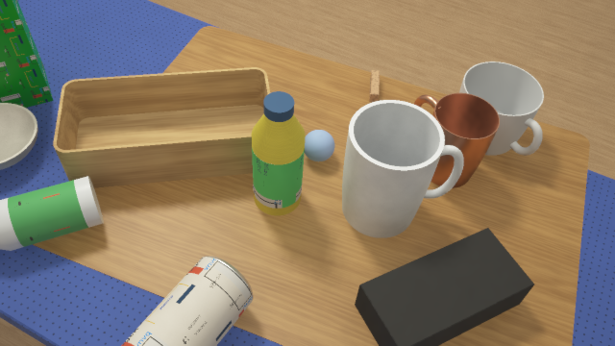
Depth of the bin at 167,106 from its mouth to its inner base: 6.2 cm
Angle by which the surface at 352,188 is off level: 88°
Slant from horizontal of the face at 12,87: 90°
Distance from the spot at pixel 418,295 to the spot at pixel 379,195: 10.5 cm
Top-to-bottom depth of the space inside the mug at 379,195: 12.6 cm
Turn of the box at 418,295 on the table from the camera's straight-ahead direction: 60°
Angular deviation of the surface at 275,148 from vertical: 26°
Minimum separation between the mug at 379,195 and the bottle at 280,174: 4.3 cm
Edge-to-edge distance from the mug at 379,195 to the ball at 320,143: 4.0 cm
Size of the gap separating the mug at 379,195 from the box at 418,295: 5.1 cm
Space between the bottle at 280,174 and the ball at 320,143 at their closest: 3.3 cm
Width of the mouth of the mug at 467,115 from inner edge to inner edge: 7.1 cm
